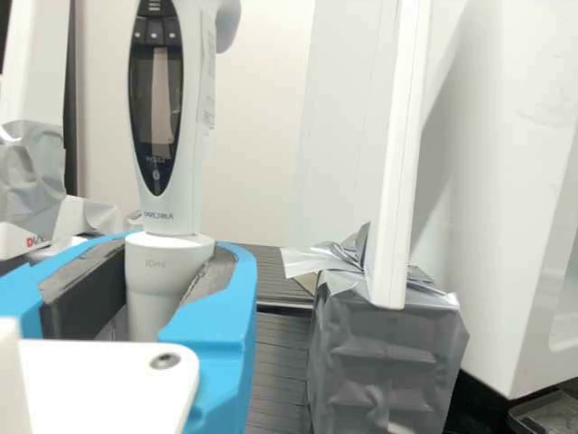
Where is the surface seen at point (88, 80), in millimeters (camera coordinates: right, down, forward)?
(-555, -372, 1080)

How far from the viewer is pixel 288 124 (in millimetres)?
1032

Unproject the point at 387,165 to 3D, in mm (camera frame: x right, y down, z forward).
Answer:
(62, -34, 255)

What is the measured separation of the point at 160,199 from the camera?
0.12 m

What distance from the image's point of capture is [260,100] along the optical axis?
3.386 ft

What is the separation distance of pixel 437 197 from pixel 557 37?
0.14 metres

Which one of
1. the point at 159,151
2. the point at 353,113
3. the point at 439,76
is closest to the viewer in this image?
the point at 159,151

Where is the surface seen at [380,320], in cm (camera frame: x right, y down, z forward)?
(5.9, 6.9, 26.4)

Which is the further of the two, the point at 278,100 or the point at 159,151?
the point at 278,100

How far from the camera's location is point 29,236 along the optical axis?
0.28m

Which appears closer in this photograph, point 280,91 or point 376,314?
point 376,314

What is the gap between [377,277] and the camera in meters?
0.25

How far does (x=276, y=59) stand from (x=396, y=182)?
2.810 feet

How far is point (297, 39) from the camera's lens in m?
1.00

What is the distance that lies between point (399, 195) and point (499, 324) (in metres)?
0.13

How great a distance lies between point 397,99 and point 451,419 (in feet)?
0.82

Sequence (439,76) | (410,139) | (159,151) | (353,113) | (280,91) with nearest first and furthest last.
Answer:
(159,151), (410,139), (439,76), (353,113), (280,91)

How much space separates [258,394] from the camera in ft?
1.10

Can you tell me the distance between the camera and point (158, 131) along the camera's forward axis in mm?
110

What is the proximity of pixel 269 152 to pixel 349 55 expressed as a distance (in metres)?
0.61

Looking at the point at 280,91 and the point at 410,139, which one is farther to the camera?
the point at 280,91

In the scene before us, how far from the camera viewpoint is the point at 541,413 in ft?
1.02

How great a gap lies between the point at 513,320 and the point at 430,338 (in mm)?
66
